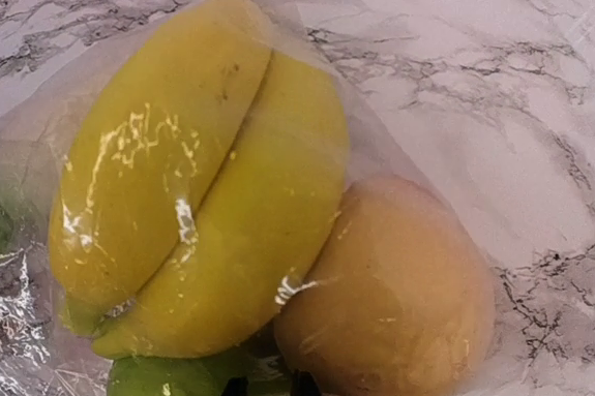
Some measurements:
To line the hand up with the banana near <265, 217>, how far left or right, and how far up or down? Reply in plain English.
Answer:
Roughly 0.001m to the left and 0.051m up.
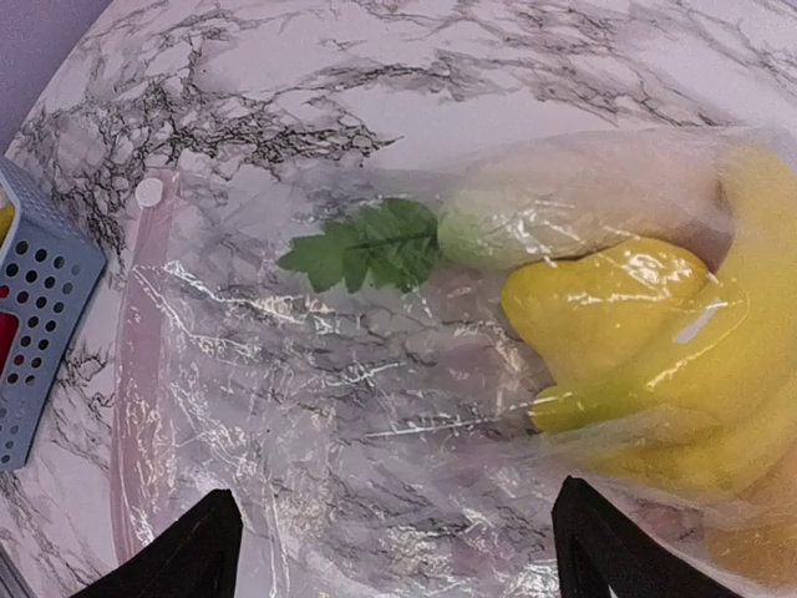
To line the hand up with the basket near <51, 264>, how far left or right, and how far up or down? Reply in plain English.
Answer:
Roughly 0.212m to the left and 0.012m up.
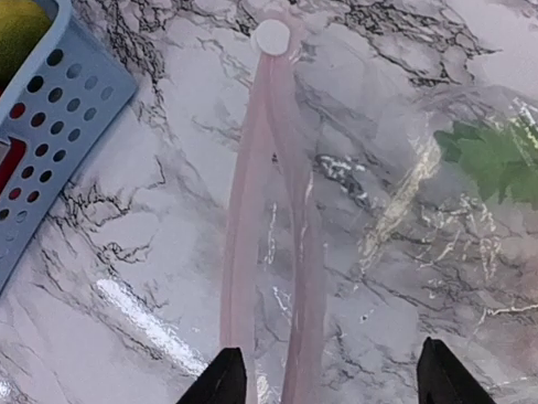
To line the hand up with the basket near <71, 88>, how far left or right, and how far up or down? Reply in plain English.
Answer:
Roughly 0.123m to the left and 0.055m up.
